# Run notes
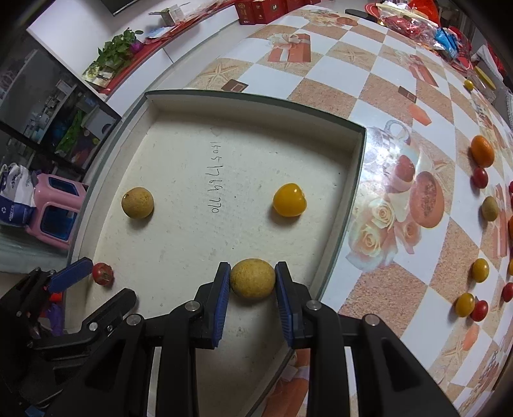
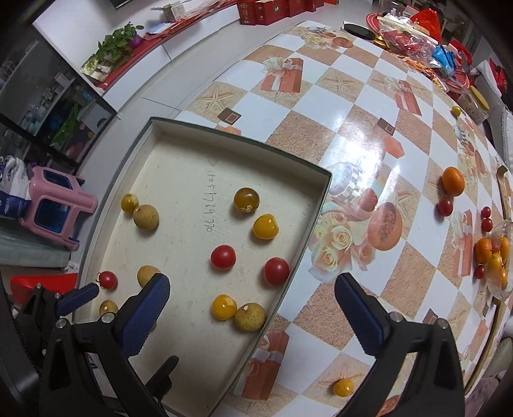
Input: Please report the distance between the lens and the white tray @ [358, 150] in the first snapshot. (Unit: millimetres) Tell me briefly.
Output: It's about 112 millimetres away.
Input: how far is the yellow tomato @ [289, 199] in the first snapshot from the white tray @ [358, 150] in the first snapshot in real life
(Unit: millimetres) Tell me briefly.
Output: Approximately 58 millimetres.
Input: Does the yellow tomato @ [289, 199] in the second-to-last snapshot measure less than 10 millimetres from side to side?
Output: No
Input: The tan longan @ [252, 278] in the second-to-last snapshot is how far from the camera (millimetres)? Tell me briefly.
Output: Roughly 104 millimetres from the viewpoint.
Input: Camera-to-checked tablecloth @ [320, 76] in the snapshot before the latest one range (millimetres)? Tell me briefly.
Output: I'd estimate 164 millimetres.
